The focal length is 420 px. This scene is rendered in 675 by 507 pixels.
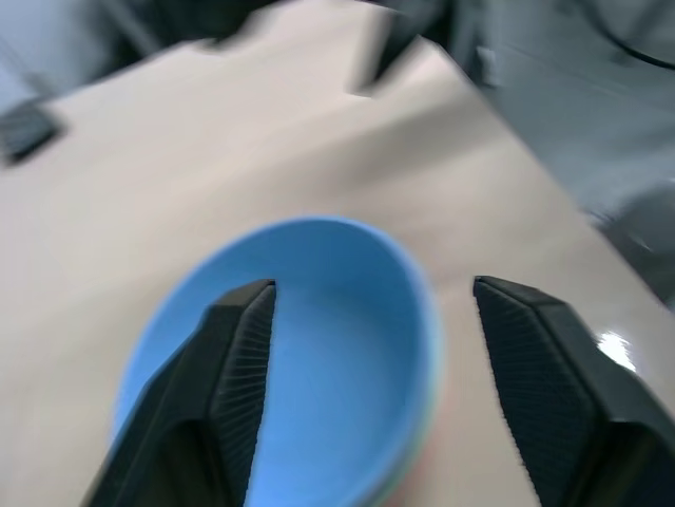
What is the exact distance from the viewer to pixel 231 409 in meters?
0.065

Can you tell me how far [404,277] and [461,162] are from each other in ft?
0.515

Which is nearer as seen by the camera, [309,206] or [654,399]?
[654,399]

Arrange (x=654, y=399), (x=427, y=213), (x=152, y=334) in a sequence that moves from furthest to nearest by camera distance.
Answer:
(x=427, y=213) → (x=152, y=334) → (x=654, y=399)

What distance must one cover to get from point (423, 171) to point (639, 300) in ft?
0.510

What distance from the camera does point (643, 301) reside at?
212mm

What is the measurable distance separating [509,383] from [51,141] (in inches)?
24.44

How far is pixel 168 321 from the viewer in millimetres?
208

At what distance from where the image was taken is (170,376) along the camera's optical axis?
64mm

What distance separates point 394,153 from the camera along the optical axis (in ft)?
1.055

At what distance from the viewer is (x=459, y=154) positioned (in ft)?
0.996

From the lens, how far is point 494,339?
0.091 m

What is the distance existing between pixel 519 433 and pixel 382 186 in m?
0.244

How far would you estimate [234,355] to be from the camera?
6.8cm

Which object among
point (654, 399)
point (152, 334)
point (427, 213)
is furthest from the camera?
point (427, 213)

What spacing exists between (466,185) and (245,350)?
24.6 cm

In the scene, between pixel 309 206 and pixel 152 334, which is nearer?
pixel 152 334

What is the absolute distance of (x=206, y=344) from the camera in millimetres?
69

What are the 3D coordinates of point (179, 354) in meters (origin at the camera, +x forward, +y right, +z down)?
(0.068, -0.026, 0.016)

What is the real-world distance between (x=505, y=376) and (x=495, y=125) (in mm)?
270

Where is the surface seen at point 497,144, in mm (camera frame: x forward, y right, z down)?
(299, 115, -81)

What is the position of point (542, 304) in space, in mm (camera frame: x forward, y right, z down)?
(78, 38, 9)
